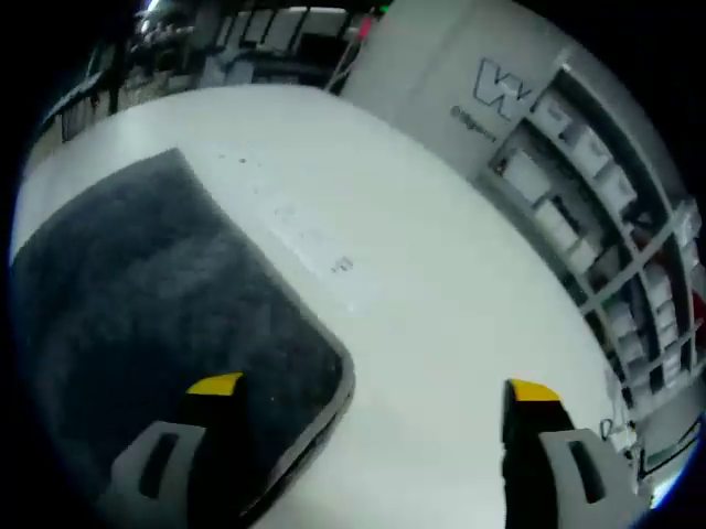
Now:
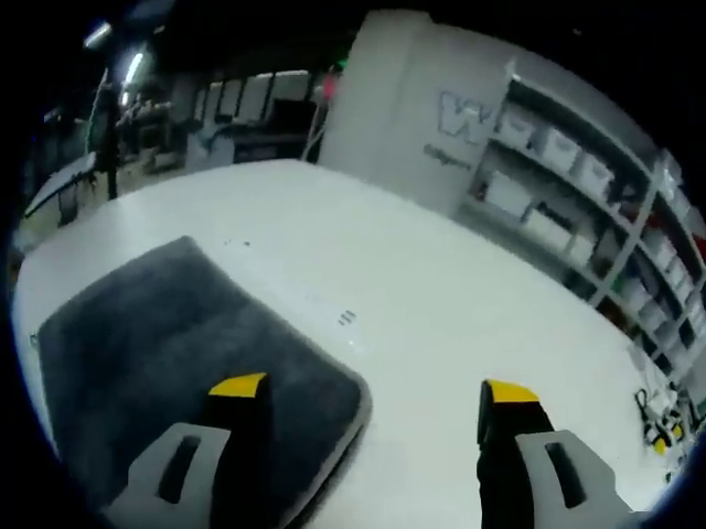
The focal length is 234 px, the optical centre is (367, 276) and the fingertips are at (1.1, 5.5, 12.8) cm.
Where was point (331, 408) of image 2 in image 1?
[305, 382]
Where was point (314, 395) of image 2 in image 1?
[287, 361]
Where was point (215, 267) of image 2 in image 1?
[199, 183]
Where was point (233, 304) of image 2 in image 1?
[207, 227]
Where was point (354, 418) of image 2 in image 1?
[331, 399]
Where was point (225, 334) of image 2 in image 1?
[191, 265]
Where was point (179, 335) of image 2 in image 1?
[141, 262]
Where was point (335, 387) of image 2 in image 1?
[313, 355]
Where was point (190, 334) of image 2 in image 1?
[153, 260]
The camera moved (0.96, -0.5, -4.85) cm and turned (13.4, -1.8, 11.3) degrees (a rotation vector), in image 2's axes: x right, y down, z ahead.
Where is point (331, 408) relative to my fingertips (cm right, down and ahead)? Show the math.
Same point in image 1: (305, 382)
Lens distortion: too large to triangulate
Depth ≈ 16.5 cm
Right of the camera ≈ -2.9 cm
Down from the camera ≈ 10.6 cm
From the fingertips = (right, down, depth) - fingertips = (-2.9, 10.6, 16.5) - (1.1, 5.5, 12.8) = (-4.0, 5.1, 3.7) cm
Is that point where the fingertips would close? no
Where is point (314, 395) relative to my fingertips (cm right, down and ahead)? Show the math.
Same point in image 1: (287, 361)
Lens distortion: too large to triangulate
Depth ≈ 17.1 cm
Right of the camera ≈ -4.3 cm
Down from the camera ≈ 9.8 cm
From the fingertips = (right, down, depth) - fingertips = (-4.3, 9.8, 17.1) - (1.1, 5.5, 12.8) = (-5.4, 4.3, 4.3) cm
Is that point where the fingertips would close? no
